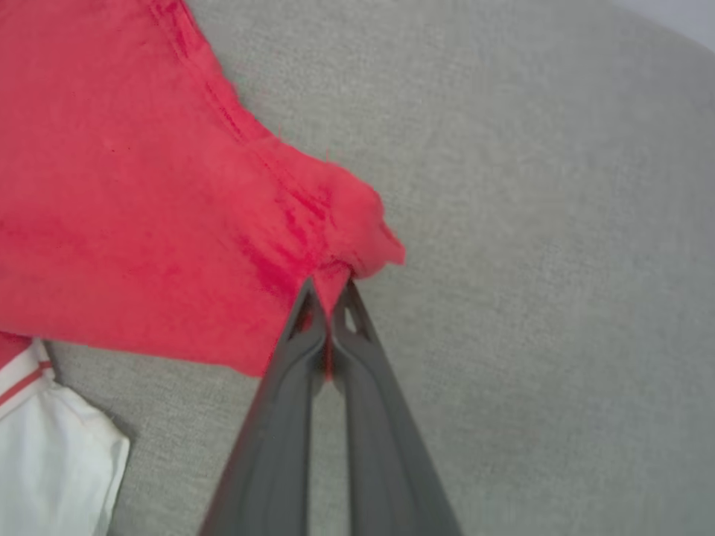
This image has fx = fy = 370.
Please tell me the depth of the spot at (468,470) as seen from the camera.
Approximately 181 millimeters
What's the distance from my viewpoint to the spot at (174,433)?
Approximately 161 millimeters
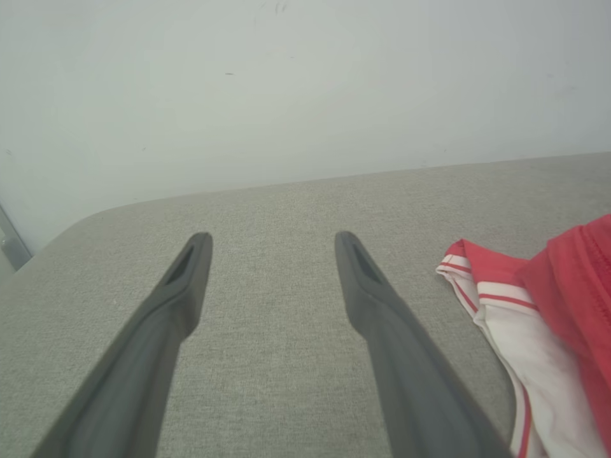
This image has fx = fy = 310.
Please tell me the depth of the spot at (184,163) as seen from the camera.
Approximately 648 millimeters
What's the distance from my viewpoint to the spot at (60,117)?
Approximately 589 millimeters
